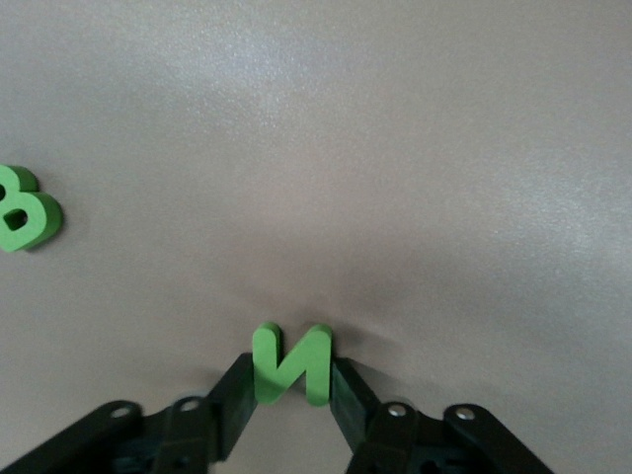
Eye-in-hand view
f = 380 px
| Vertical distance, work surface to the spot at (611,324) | 0.0 cm |
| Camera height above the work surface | 14.1 cm |
